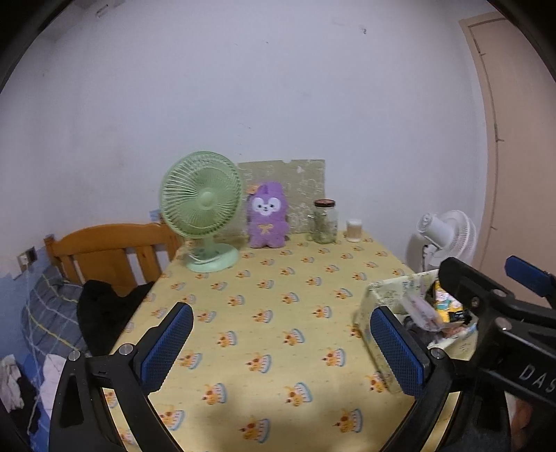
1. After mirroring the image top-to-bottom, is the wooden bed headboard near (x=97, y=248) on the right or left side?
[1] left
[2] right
[1] left
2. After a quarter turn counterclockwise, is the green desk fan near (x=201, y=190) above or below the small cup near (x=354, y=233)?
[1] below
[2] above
[1] below
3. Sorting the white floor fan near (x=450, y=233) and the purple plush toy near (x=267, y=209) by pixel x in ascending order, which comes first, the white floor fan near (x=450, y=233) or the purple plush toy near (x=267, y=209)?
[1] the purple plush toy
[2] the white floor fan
[1] the purple plush toy
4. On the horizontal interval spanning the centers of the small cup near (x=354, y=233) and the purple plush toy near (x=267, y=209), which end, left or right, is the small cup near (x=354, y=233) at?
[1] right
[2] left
[1] right
